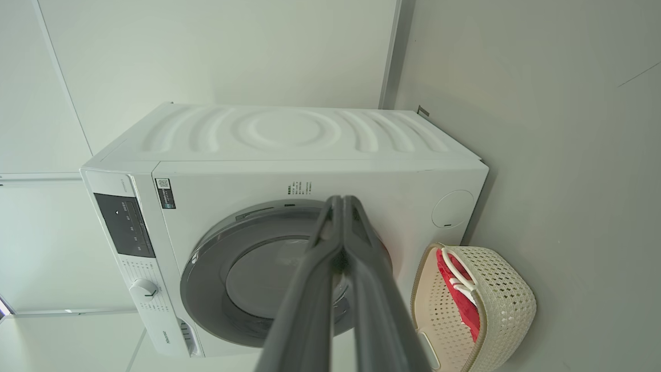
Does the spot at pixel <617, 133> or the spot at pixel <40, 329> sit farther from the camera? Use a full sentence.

Out of the spot at pixel <617, 133> and the spot at pixel <40, 329>, the one further from the camera is the spot at pixel <40, 329>.

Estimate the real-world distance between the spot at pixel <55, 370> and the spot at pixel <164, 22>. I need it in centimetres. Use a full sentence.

Measured point to point, the spot at pixel <55, 370> and the spot at pixel <164, 22> are 135.2 centimetres apart.

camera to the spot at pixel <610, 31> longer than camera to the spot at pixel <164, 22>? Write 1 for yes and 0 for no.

0

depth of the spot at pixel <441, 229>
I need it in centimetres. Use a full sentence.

From where the picture was taken, the spot at pixel <441, 229> is about 63.3 centimetres away.

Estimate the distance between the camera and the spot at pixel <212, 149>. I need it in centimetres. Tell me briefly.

The spot at pixel <212, 149> sits 49.9 centimetres from the camera.

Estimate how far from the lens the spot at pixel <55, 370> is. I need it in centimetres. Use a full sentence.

The image puts the spot at pixel <55, 370> at a depth of 105.7 centimetres.

